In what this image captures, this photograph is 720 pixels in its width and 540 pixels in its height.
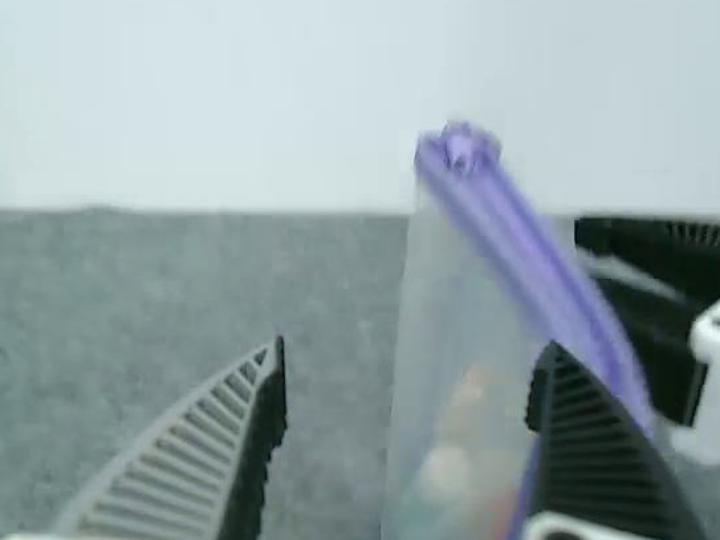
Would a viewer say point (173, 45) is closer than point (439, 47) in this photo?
Yes

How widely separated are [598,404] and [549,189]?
55.6 centimetres

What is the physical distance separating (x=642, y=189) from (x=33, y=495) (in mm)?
620

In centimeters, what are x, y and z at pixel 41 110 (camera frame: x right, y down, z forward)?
(-25.5, -12.7, 46.9)

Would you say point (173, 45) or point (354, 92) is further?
point (354, 92)

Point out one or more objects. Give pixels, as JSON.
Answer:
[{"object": "stationery", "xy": [463, 417]}]

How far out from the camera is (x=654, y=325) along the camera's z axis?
0.164 meters

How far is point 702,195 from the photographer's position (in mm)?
679

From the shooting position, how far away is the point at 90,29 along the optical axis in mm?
445

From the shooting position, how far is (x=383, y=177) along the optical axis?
577 mm

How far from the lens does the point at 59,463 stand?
1.062 feet

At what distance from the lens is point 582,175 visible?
630mm

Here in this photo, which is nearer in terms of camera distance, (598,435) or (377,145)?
(598,435)

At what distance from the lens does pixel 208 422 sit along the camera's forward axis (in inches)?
3.97

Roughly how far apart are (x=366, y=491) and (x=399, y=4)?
1.226 ft

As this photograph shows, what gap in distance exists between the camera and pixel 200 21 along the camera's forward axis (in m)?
0.460

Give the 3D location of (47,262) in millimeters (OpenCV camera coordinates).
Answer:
(-243, -6, 457)

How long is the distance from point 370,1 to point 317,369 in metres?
0.296
